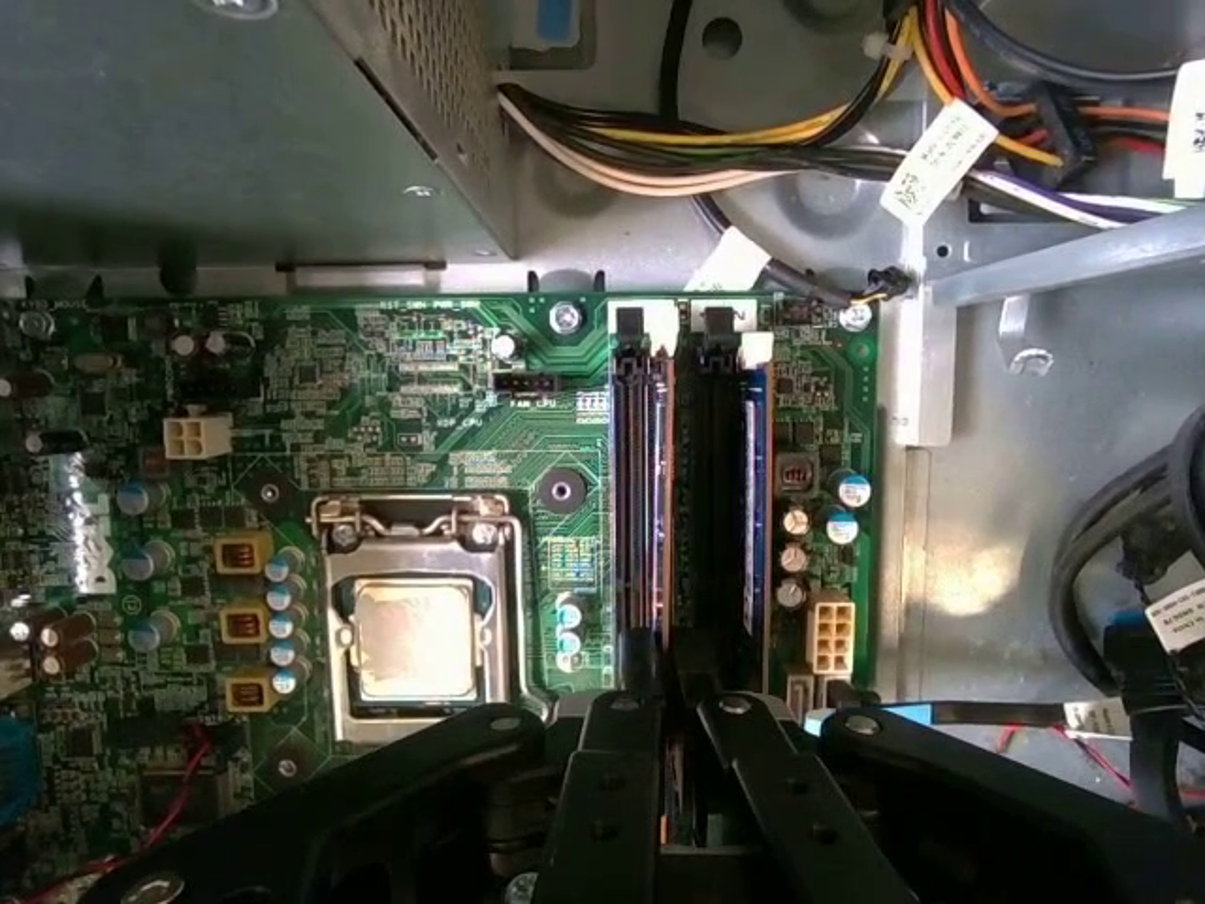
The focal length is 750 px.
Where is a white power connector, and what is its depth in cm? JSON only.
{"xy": [829, 631], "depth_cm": 18.4}
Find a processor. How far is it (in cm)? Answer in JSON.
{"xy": [415, 637], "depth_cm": 19.0}
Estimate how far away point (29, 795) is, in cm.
19.7
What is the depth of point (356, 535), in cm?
18.9
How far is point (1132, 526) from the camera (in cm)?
19.7
